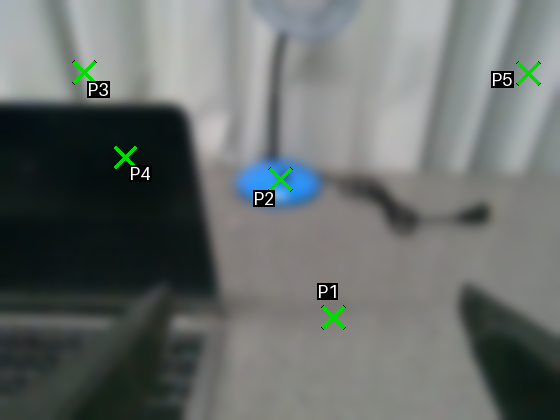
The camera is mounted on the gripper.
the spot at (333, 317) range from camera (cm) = 34.6
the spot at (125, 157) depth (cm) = 22.6
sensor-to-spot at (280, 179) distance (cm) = 55.7
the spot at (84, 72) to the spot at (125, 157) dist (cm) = 44.9
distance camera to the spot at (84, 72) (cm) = 56.5
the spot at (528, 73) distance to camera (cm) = 58.1
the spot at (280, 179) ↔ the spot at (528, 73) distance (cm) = 45.6
